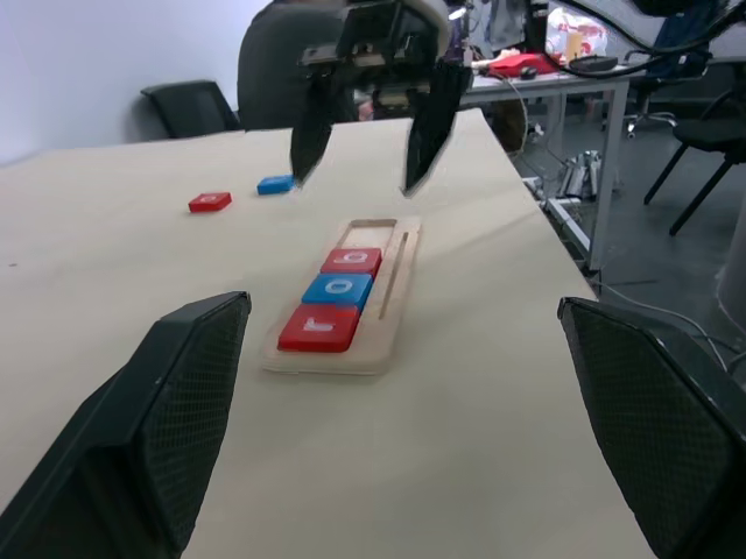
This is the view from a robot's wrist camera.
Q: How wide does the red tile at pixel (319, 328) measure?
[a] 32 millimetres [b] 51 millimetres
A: [a]
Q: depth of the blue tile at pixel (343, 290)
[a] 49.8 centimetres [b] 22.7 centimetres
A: [b]
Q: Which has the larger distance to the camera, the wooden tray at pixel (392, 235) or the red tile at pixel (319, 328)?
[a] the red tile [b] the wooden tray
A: [b]
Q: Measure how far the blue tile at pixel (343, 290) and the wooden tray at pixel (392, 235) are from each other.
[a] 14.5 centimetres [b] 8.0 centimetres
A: [b]
